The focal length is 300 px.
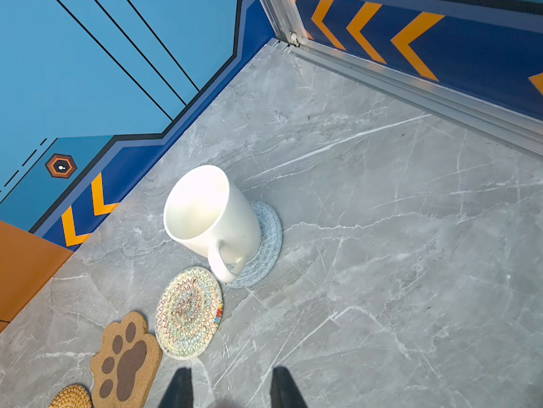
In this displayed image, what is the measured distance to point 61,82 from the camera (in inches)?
16.85

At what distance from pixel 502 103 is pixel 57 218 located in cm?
68.9

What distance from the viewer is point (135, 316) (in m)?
0.401

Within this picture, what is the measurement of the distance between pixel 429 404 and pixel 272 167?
288 millimetres

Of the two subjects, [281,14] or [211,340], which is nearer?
[211,340]

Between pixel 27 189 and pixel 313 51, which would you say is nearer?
pixel 27 189

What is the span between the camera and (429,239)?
0.987ft

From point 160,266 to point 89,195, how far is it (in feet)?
0.764

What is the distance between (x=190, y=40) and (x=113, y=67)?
0.136 m

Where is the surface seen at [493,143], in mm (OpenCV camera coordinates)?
(209, -54, 317)

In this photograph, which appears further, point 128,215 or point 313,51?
point 313,51

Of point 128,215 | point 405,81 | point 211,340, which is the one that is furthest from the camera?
point 128,215

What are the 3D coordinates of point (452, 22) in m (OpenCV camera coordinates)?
(0.189, -0.179, 0.348)

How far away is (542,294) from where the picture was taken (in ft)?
0.828

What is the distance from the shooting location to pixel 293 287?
0.333 m

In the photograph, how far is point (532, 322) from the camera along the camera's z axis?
247 millimetres

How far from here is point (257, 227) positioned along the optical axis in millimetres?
349

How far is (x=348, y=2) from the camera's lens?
443 mm

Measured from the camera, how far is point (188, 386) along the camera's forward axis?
3.21 inches

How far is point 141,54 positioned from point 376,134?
14.99 inches

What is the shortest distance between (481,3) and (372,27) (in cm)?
15.5

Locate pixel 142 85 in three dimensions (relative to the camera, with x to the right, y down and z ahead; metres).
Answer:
(-0.224, -0.190, 0.499)

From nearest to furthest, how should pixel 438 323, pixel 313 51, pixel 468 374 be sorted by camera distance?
pixel 468 374
pixel 438 323
pixel 313 51
